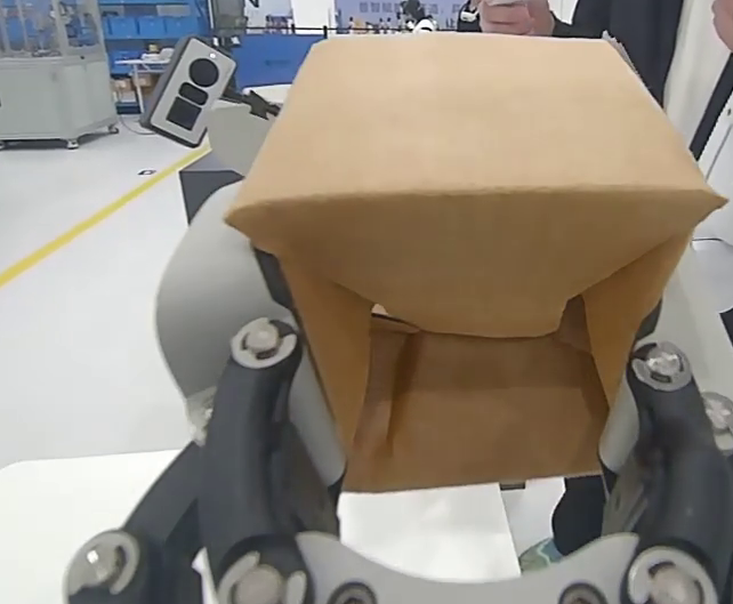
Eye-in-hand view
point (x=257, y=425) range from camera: 8.5 cm.
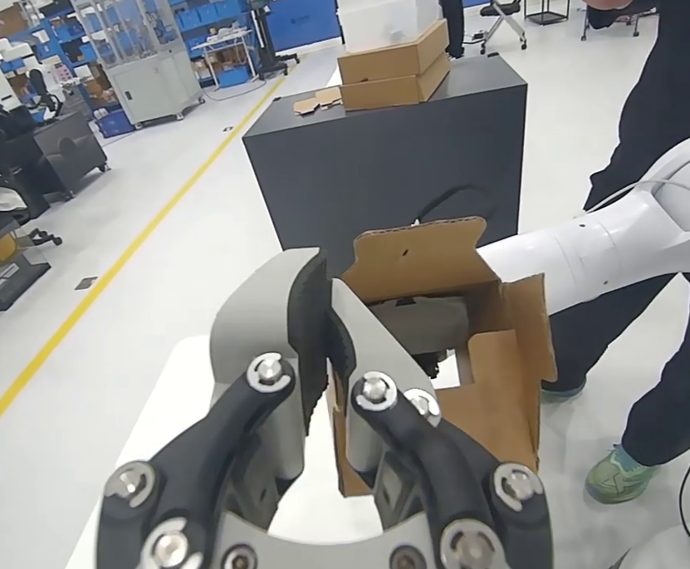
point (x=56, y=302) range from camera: 230.9 cm.
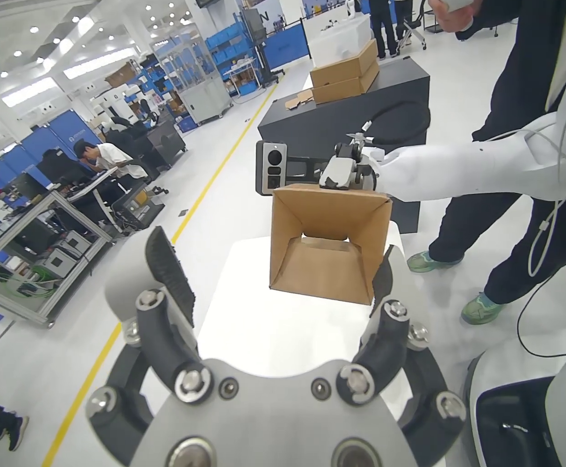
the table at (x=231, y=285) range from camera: 73.0 cm.
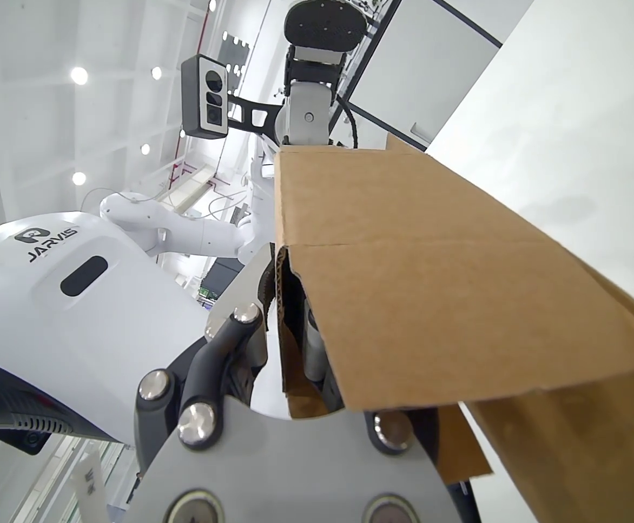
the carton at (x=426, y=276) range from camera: 8.6 cm.
